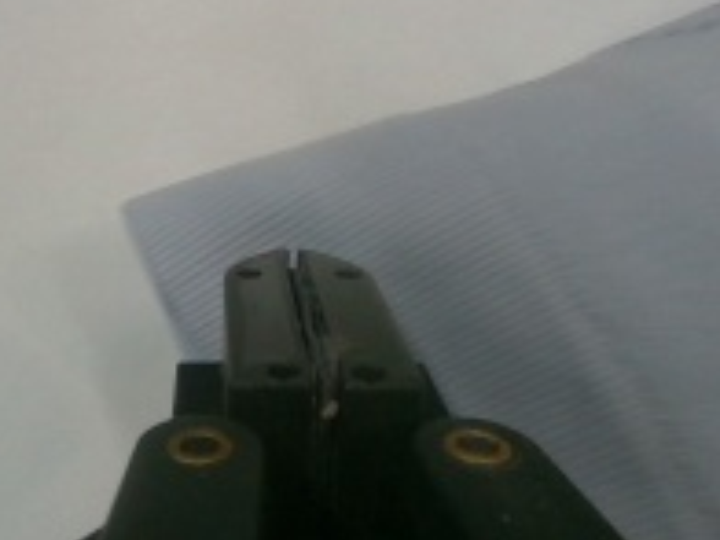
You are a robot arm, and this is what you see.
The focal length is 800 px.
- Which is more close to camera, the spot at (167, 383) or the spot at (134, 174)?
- the spot at (167, 383)
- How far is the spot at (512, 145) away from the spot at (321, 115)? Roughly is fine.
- 2 inches
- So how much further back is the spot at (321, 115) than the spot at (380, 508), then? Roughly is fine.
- 5 inches
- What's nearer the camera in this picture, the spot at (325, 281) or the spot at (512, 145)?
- the spot at (325, 281)
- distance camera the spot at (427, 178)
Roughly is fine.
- 7 inches
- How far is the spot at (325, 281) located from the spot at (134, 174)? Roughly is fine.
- 4 inches
